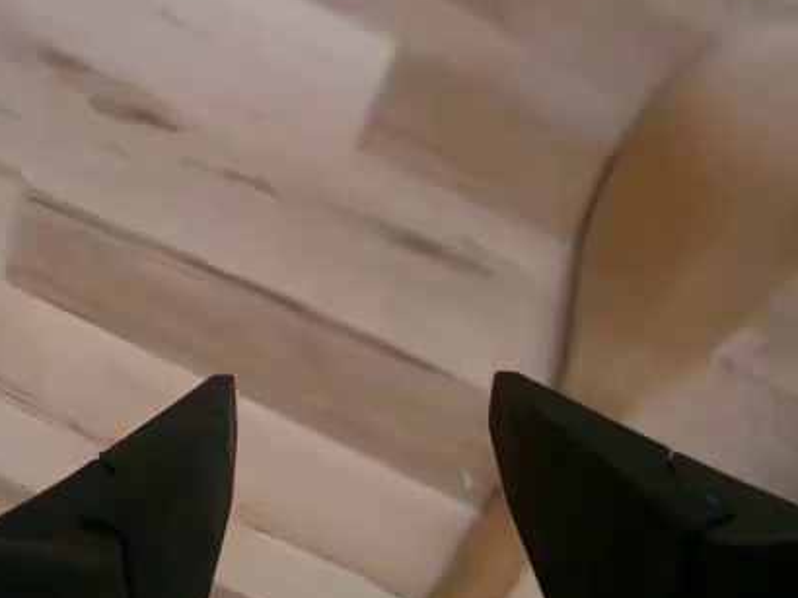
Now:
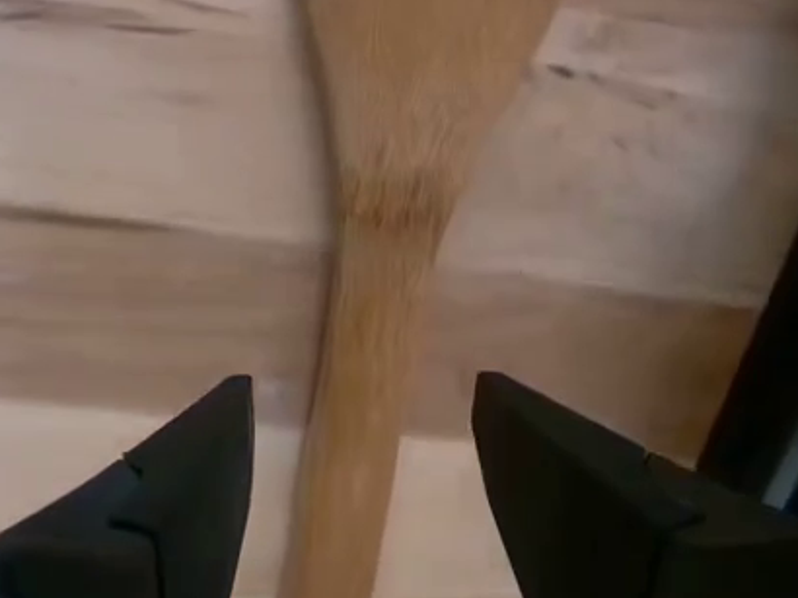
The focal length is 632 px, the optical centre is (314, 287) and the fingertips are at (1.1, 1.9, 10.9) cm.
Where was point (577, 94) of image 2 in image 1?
[733, 378]
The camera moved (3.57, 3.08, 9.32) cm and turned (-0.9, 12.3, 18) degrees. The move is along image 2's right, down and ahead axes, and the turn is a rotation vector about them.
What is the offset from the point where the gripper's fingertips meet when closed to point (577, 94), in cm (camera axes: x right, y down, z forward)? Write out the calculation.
Match in image 1: (733, 378)
Lens distortion: small
Without the rotation = (733, 378) rotated by (0.9, -12.3, -18) degrees = (566, 259)
Parallax in y = 259 − 94 = 165 px
Pixels from centre = 259 − 287 = -28 px
Depth = (focal length × move down − pixels from centre × move ahead) ÷ parallax = (632 × 3.08 − (-28) × 9.32) ÷ 165 = (1946.56 − (-260.96)) ÷ 165 = 2207.52 ÷ 165 = 13.4 cm
Right of the camera = (x − centre x) × depth ÷ focal length = (577 − 314) × 13.4 ÷ 632 = 5.6 cm
Down from the camera = (y − centre y) × depth ÷ focal length = (94 − 287) × 13.4 ÷ 632 = -4.1 cm
From the fingertips = (right, down, depth) − fingertips = (5.6, -4.1, 13.4) − (1.1, 1.9, 10.9) = (4.5, -6.0, 2.5) cm
Would closing now pinch that exact spot? no
